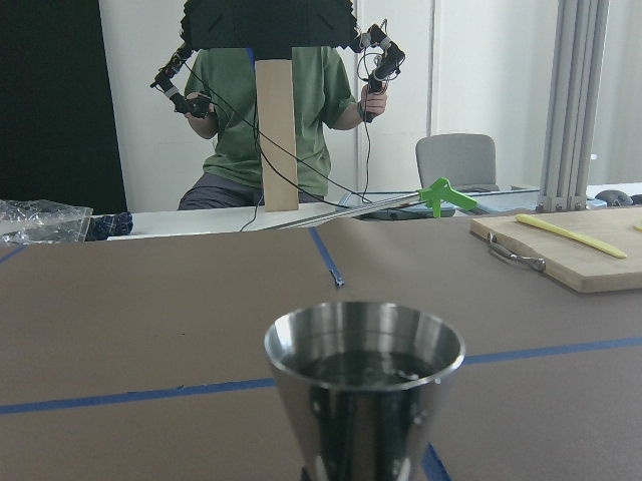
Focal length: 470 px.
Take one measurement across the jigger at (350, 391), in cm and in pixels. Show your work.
Actual span ~ 6.3 cm
Edge pixels: (279, 391), (446, 391)
Span in pixels = 446 - 279 = 167 px
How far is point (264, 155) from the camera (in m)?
1.237
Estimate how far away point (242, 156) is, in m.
1.537
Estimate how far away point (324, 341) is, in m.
0.217
